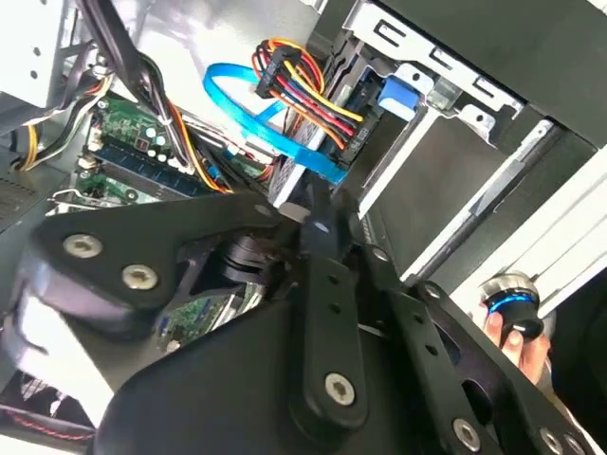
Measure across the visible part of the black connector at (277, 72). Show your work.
True span ≈ 2.4 cm
Edge pixels: (265, 97), (290, 47)
Span in pixels = √((290 - 265)² + (97 - 47)²) = 56 px
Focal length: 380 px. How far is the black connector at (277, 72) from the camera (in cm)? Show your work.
Distance from the camera = focal length · true span / span in pixels = 380 · 2.4 / 56 = 16.3 cm
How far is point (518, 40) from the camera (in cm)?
13.6
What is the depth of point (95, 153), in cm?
30.1
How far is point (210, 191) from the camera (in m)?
0.335
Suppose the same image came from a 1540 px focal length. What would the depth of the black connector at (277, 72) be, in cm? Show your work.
Distance from the camera = focal length · true span / span in pixels = 1540 · 2.4 / 56 = 66.0 cm
